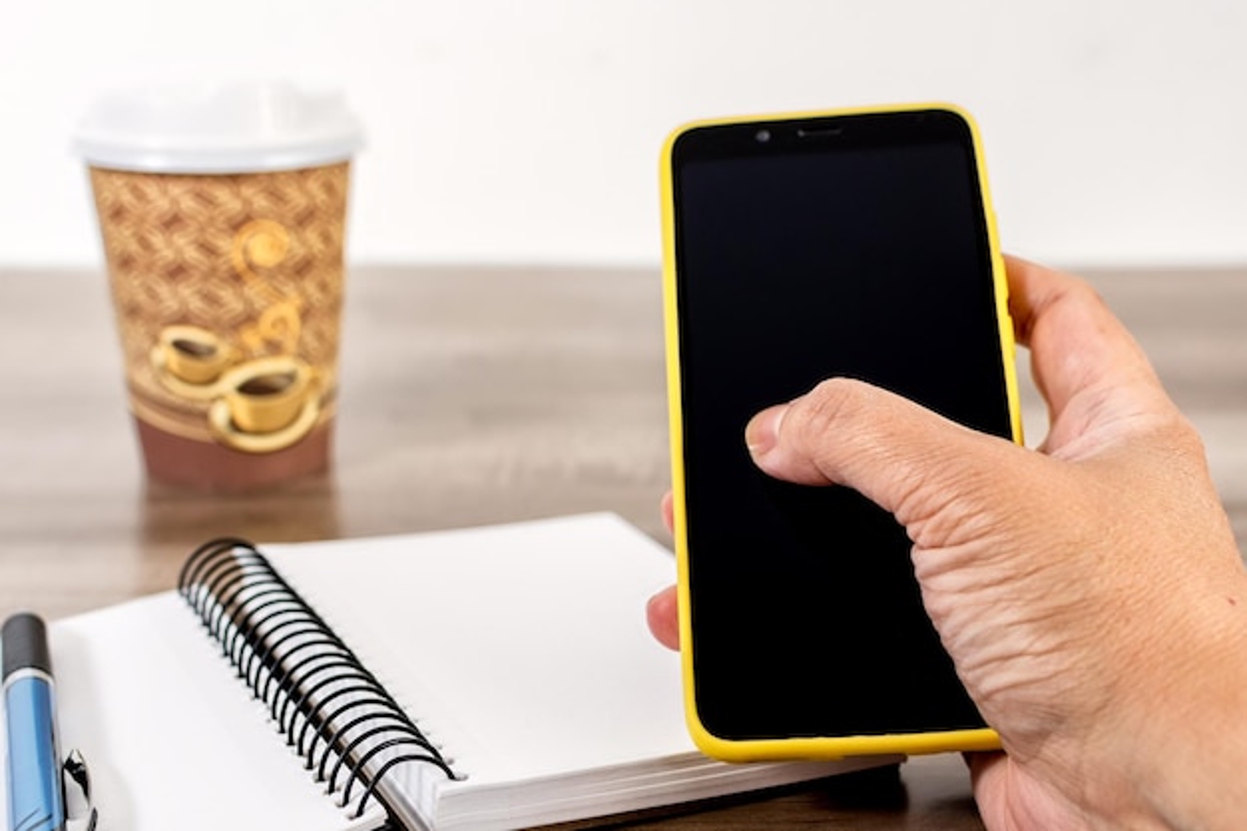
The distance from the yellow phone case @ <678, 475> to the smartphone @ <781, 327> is 4.6 cm.
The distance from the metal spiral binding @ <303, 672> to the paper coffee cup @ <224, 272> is 19.1 cm.
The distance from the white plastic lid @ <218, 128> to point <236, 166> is 1.2 cm.
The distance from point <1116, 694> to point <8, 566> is 34.7 cm.
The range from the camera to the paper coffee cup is 76.7 cm.
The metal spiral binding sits 61.4 cm from the camera.
